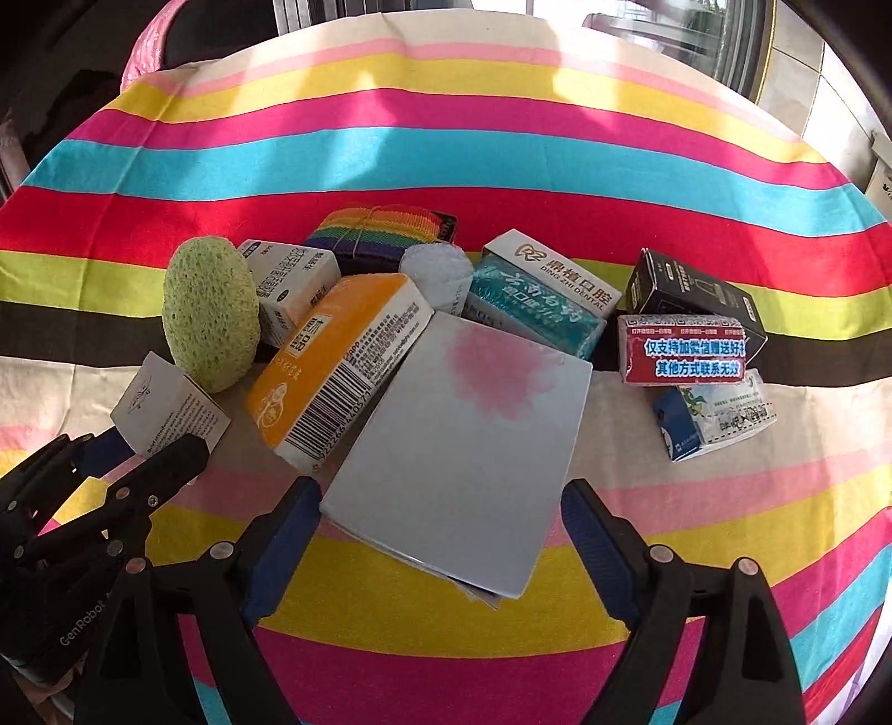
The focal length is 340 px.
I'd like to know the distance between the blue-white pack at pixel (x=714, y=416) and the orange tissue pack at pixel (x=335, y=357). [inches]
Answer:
6.0 in.
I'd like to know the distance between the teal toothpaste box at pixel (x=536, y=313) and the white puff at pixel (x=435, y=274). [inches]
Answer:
1.8 in.
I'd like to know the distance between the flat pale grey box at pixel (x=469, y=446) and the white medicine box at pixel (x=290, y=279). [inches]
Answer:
4.1 in.
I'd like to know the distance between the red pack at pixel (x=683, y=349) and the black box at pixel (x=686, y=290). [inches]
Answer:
1.8 in.
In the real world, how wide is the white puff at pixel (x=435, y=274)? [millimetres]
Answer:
29 mm.
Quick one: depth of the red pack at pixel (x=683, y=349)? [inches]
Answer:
4.3 in.
